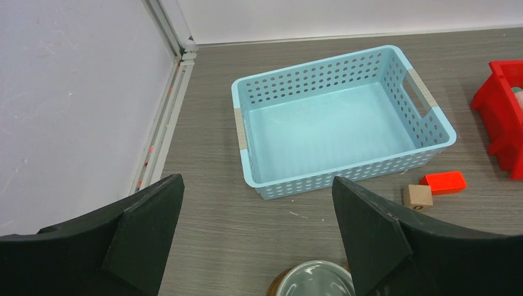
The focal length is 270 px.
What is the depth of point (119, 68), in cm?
50.2
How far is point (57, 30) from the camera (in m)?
0.38
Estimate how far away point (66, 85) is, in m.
0.39
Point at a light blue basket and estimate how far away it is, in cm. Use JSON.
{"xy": [331, 123], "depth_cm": 49.1}
